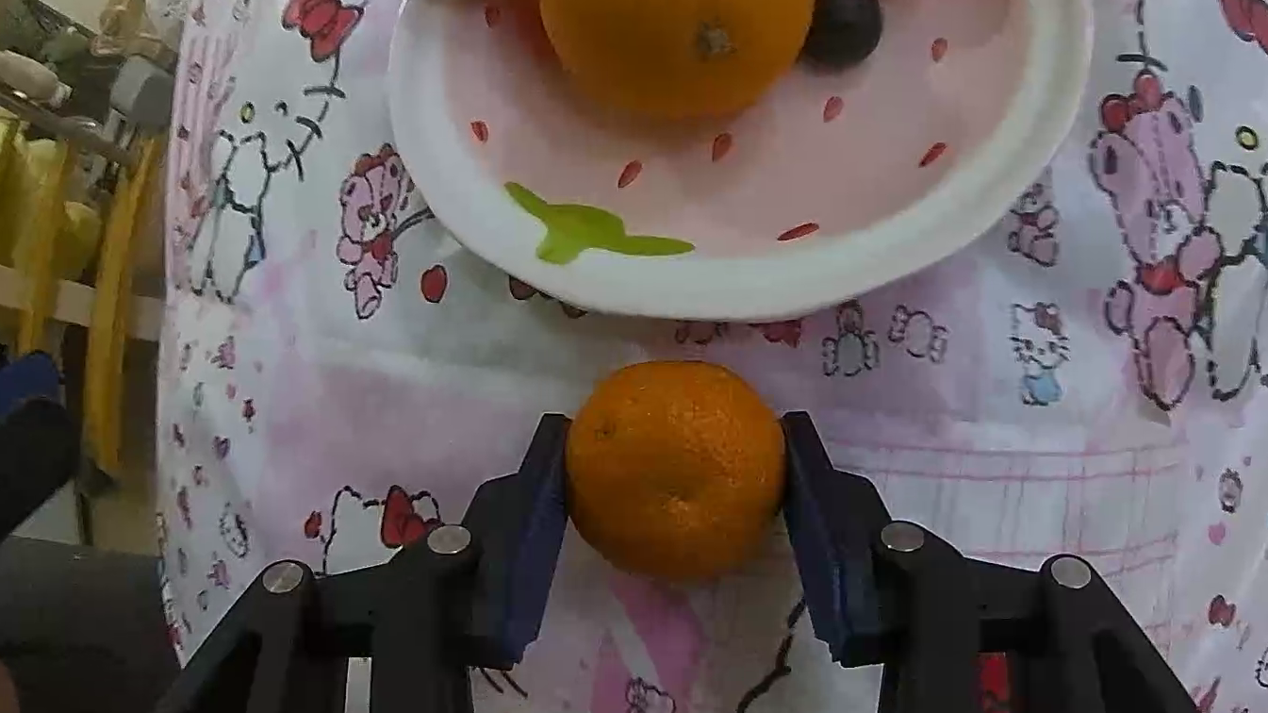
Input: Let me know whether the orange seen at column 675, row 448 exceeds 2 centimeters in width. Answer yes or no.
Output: yes
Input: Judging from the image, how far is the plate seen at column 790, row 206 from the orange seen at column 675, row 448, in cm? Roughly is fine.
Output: approx. 6 centimeters
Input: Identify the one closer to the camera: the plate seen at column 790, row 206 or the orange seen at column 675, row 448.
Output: the orange
